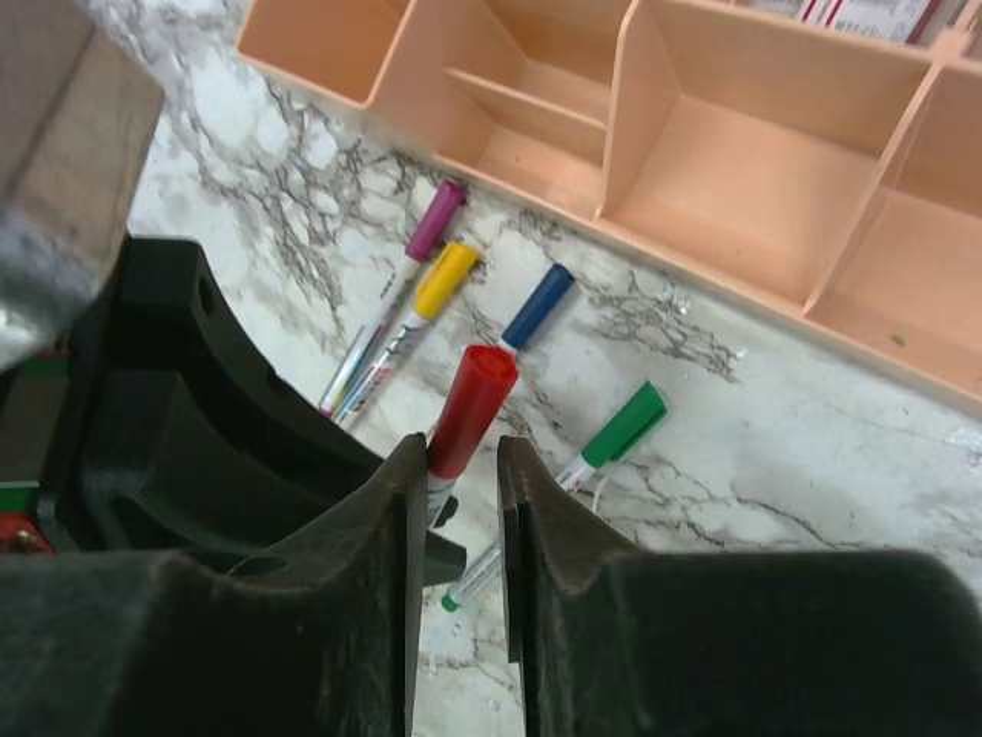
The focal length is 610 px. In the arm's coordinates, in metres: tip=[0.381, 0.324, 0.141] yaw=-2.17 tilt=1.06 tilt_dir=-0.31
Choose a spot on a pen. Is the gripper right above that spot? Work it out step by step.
Pen: pixel (646, 410)
Spot straight below the gripper: (466, 445)
Offset right in the image ≈ 0.020 m
Offset up in the image ≈ 0.013 m
Image right, in the arm's axes = (cos(yaw), sin(yaw)) = (cos(-2.17), sin(-2.17)) = (-0.564, -0.826)
Image up, in the arm's axes = (-sin(yaw), cos(yaw)) = (0.826, -0.564)
Move = offset right × image right + offset up × image up = 0.020 × (-0.564, -0.826) + 0.013 × (0.826, -0.564) = (-0.001, -0.024) m
Target = tip + move = (0.381, 0.324) + (-0.001, -0.024) = (0.380, 0.300) m
Length of the move = √((-0.001)² + (-0.024)²) = 0.024 m
Lined up (within 0.02 m)? 0.024 ≥ 0.02, so no
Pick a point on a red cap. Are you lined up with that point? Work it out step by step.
Red cap: pixel (485, 376)
Spot straight below the gripper: (466, 445)
Offset right in the image ≈ 0.017 m
Offset up in the image ≈ 0.014 m
Image right, in the arm's axes = (cos(yaw), sin(yaw)) = (cos(-2.17), sin(-2.17)) = (-0.564, -0.826)
Image up, in the arm's axes = (-sin(yaw), cos(yaw)) = (0.826, -0.564)
Move = offset right × image right + offset up × image up = 0.017 × (-0.564, -0.826) + 0.014 × (0.826, -0.564) = (0.002, -0.022) m
Target = tip + move = (0.381, 0.324) + (0.002, -0.022) = (0.383, 0.302) m
Length of the move = √(0.002² + (-0.022)²) = 0.022 m
Lined up (within 0.02 m)? 0.022 ≥ 0.02, so no
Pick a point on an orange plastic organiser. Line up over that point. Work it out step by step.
Orange plastic organiser: pixel (789, 161)
Spot straight below the gripper: (466, 445)
Offset right in the image ≈ 0.078 m
Offset up in the image ≈ 0.097 m
Image right, in the arm's axes = (cos(yaw), sin(yaw)) = (cos(-2.17), sin(-2.17)) = (-0.564, -0.826)
Image up, in the arm's axes = (-sin(yaw), cos(yaw)) = (0.826, -0.564)
Move = offset right × image right + offset up × image up = 0.078 × (-0.564, -0.826) + 0.097 × (0.826, -0.564) = (0.036, -0.119) m
Target = tip + move = (0.381, 0.324) + (0.036, -0.119) = (0.417, 0.205) m
Length of the move = √(0.036² + (-0.119)²) = 0.124 m
Already lined up (within 0.02 m)? 0.124 ≥ 0.02, so no
